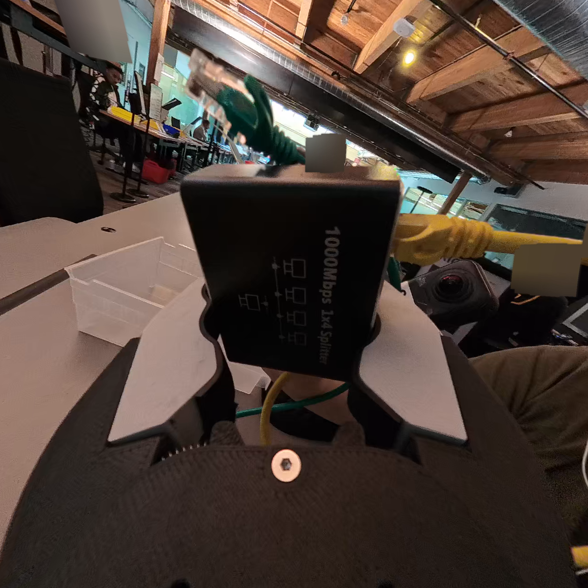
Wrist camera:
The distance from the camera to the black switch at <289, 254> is eight centimetres.
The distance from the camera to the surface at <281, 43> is four hundred fifty-six centimetres.
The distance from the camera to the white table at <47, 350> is thirty-one centimetres.
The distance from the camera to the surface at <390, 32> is three hundred thirty-five centimetres.
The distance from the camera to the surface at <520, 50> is two hundred seventy-six centimetres.
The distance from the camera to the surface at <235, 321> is ten centimetres.
